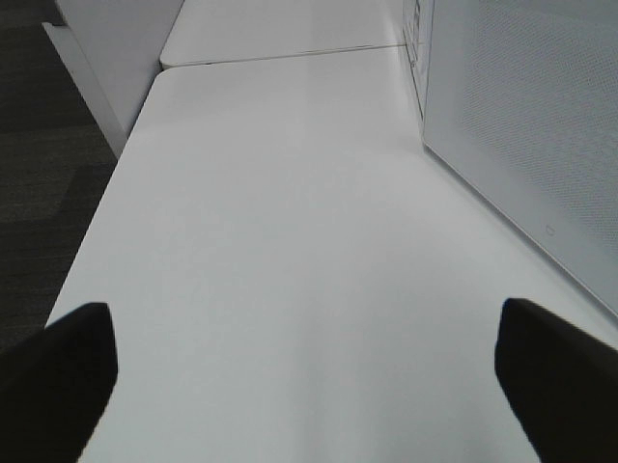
Report the point-to-point distance between the white dotted panel at (526, 126) and the spot at pixel (351, 225). I need it in mm. Leave out the unit. Answer: 176
what is distance of the white dotted panel at (526, 126) to the camera
I need it in mm. Leave out the unit. Answer: 370
What distance is the spot at pixel (150, 162) from the camera at? I need it in mm. Leave out the unit. Answer: 570
I'm trying to figure out if the spot at pixel (556, 376) or the spot at pixel (431, 67) is closer to the camera. Which? Answer: spot at pixel (556, 376)
